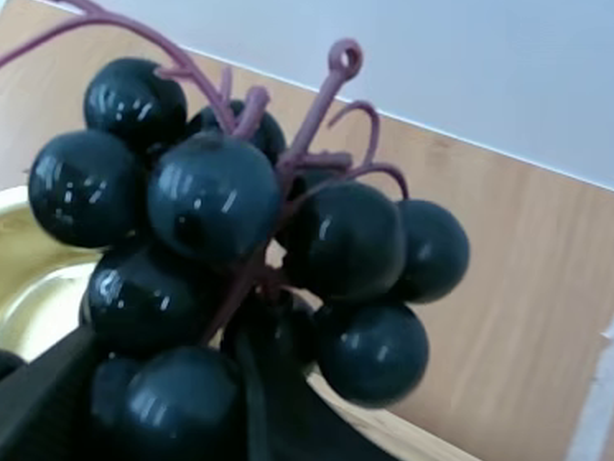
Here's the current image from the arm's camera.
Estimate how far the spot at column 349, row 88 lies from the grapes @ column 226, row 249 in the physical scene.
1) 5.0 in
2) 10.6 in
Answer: 2
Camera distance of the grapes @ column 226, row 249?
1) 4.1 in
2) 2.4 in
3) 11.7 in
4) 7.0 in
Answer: 1
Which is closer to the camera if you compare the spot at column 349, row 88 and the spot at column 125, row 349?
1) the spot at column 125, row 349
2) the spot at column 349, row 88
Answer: 1
